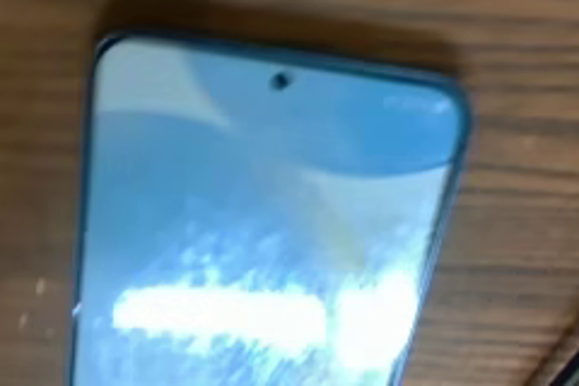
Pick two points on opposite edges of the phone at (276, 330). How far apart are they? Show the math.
Real size ≈ 7.4 cm
Edge pixels: (77, 305), (407, 347)
Apparent size = √((407 - 77)² + (347 - 305)²) = 333 px
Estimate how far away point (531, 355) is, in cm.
18.2
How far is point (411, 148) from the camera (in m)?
0.154
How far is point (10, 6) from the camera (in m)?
0.158
